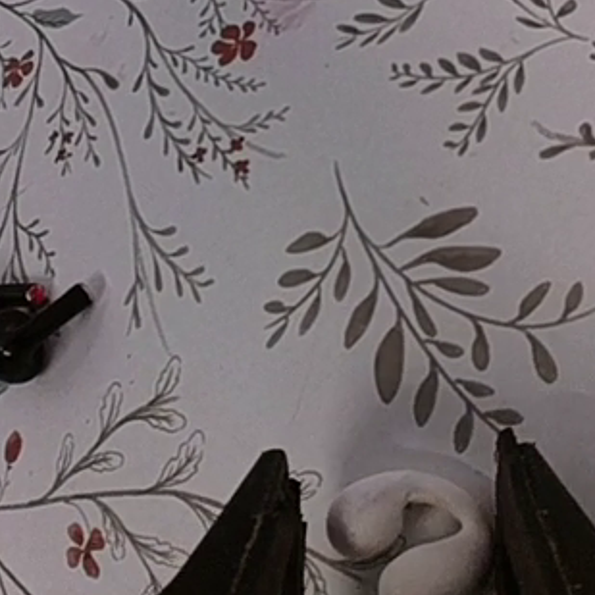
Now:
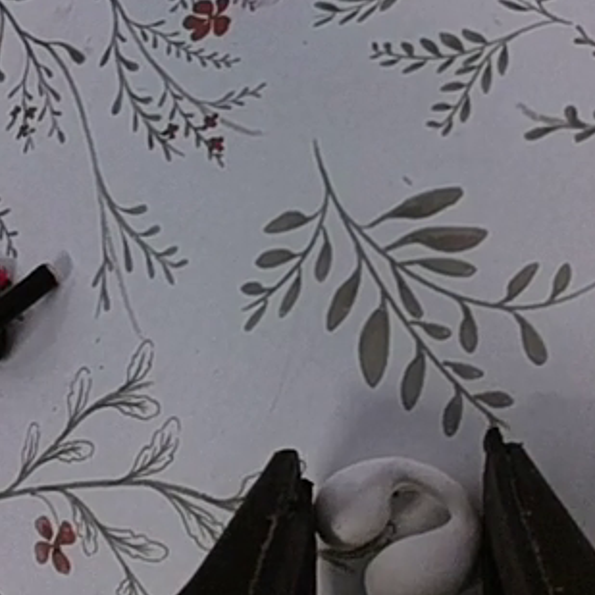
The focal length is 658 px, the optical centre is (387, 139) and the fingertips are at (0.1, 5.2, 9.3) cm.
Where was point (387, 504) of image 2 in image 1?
[399, 515]
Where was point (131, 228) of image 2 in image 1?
[162, 248]
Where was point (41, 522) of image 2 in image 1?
[73, 529]
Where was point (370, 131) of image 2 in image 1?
[389, 153]
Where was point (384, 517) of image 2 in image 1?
[395, 528]
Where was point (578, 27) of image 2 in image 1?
[594, 43]
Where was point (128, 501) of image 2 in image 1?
[154, 510]
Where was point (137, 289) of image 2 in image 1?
[166, 308]
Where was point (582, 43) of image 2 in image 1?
out of view
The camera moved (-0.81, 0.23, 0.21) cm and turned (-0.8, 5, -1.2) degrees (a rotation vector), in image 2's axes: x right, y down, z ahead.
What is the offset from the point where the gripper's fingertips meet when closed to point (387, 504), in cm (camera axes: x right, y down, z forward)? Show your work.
Match in image 1: (399, 515)
Lens distortion: large, but it has little effect on this depth
Without the rotation = (399, 515) rotated by (0.8, -5, 1.2) degrees = (334, 503)
Shift in x = 334 - 387 = -53 px
Pixels from centre = 334 - 387 = -53 px
Depth = (focal length * move right - pixels from centre * move ahead) / shift = (658 * (-0.81) - (-53) * 0.21) / (-53) = (-532.98 - (-11.13)) / (-53) = -521.85 / (-53) = 9.8 cm
Right of the camera: about 0.0 cm
Down from the camera: about 6.1 cm
Offset = (right, down, depth) - fingertips = (0.0, 6.1, 9.8) - (0.1, 5.2, 9.3) = (-0.1, 0.9, 0.5) cm
Between the fingers? maybe
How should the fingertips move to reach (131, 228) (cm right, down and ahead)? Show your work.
Match in image 1: (162, 248)
Lens distortion: large, but it has little effect on this depth
Without the rotation = (162, 248) rotated by (0.8, -5, 1.2) degrees = (94, 237)
Shift in x = 94 - 131 = -37 px
Pixels from centre = 94 - 387 = -293 px
Depth = (focal length * move right - pixels from centre * move ahead) / shift = (658 * (-0.81) - (-293) * 0.21) / (-37) = (-532.98 - (-61.53)) / (-37) = -471.45 / (-37) = 12.7 cm
Right of the camera: about -5.3 cm
Down from the camera: about 1.8 cm
Offset = (right, down, depth) - fingertips = (-5.3, 1.8, 12.7) - (0.1, 5.2, 9.3) = (-5.4, -3.4, 3.4) cm
Between the fingers? no
